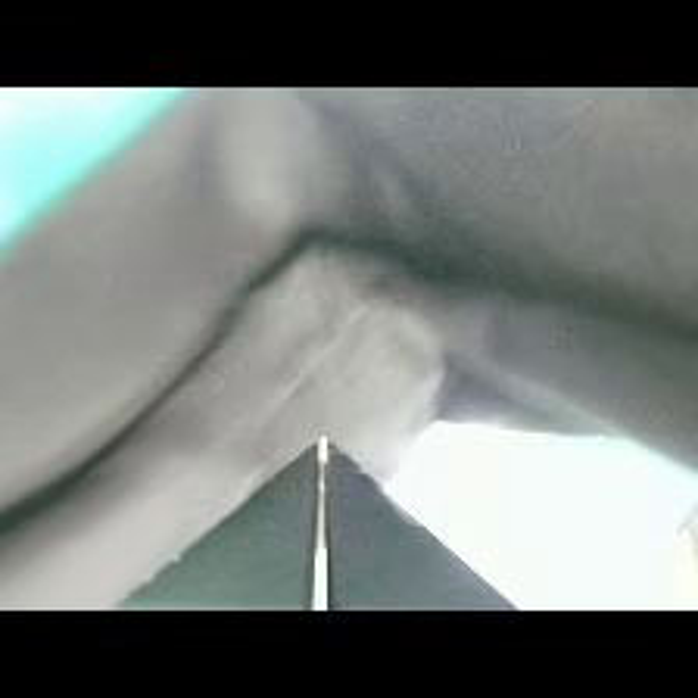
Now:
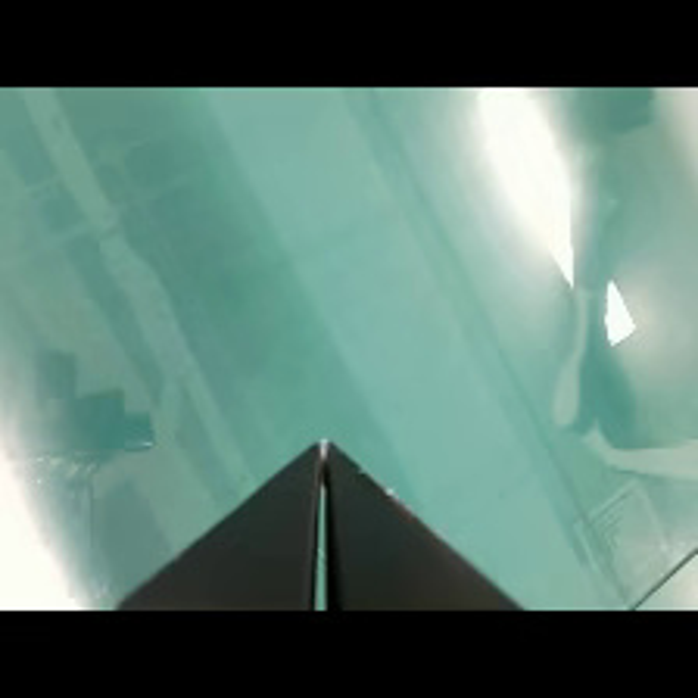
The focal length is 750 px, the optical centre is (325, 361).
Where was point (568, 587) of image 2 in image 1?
out of view
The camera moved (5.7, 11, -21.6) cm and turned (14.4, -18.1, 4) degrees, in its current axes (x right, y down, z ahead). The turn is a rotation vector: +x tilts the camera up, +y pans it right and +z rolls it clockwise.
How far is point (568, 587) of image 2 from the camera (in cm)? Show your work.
Match in image 1: out of view, so can't triangulate
Estimated depth ≈ 52.1 cm
